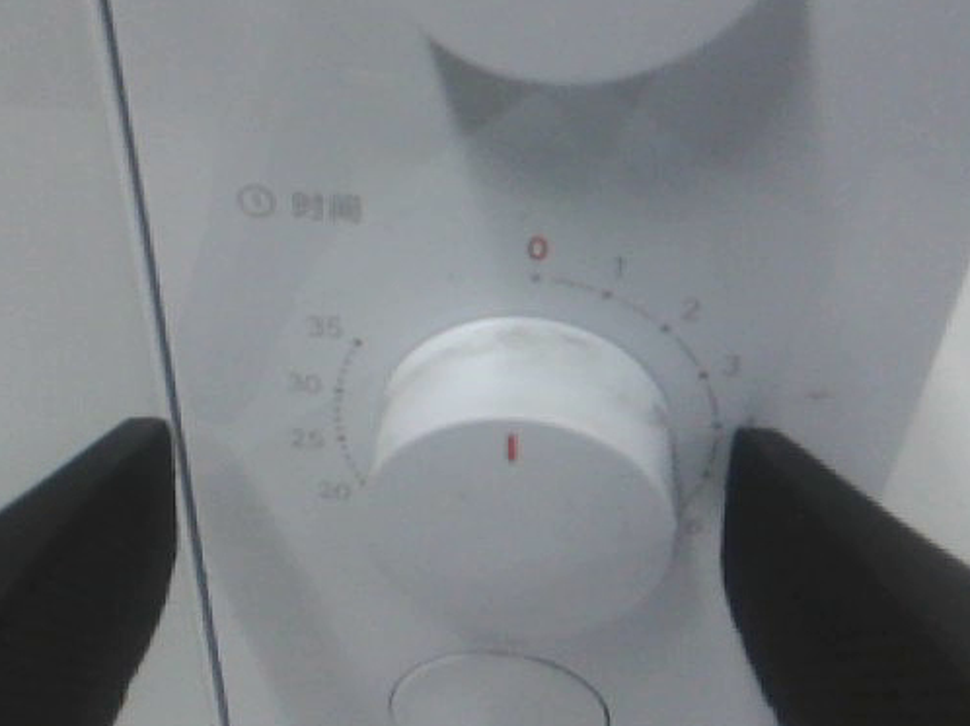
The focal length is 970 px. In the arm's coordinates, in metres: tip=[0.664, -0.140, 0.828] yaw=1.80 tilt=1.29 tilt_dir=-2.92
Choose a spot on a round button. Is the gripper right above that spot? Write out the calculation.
Round button: at (501, 705)
Spot straight below the gripper: (464, 493)
Offset right in the picture: about 0.008 m
Offset up in the picture: about 0.001 m
Picture right, in the arm's axes = (cos(yaw), sin(yaw)) = (cos(1.80), sin(1.80)) = (-0.227, 0.974)
Picture up, in the arm's axes = (-sin(yaw), cos(yaw)) = (-0.974, -0.227)
Move = offset right * picture right + offset up * picture up = 0.008 * (-0.227, 0.974) + 0.001 * (-0.974, -0.227) = (-0.003, 0.008) m
Goal = tip + move = (0.664, -0.140) + (-0.003, 0.008) = (0.661, -0.132) m
Length of the move = sqrt((-0.003)^2 + 0.008^2) = 0.009 m
Lined up (within 0.02 m)? 0.009 < 0.02, so yes
